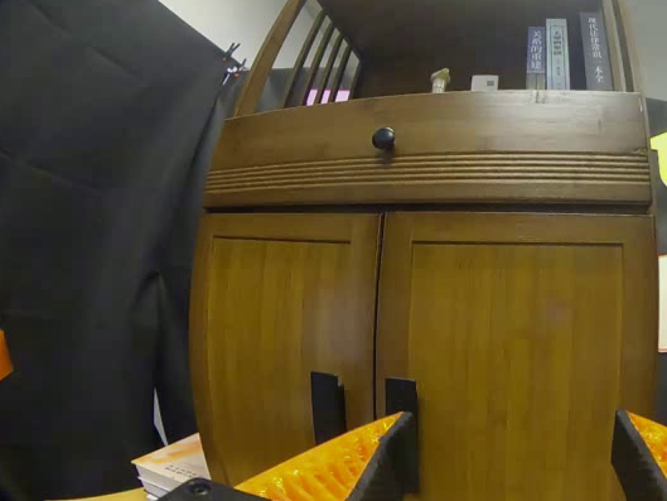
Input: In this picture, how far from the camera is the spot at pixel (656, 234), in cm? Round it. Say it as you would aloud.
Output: twenty-eight centimetres
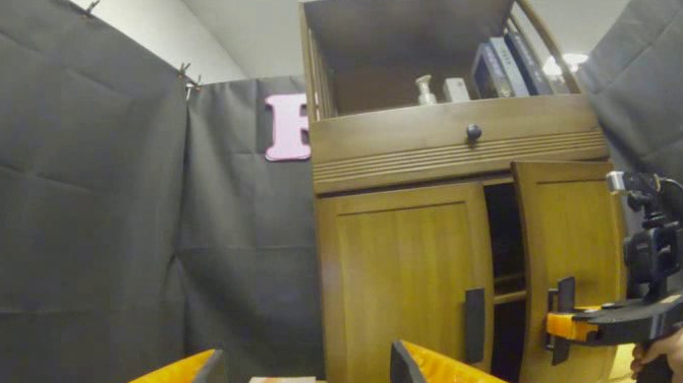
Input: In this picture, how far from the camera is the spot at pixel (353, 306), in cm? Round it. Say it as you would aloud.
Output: fifty-three centimetres
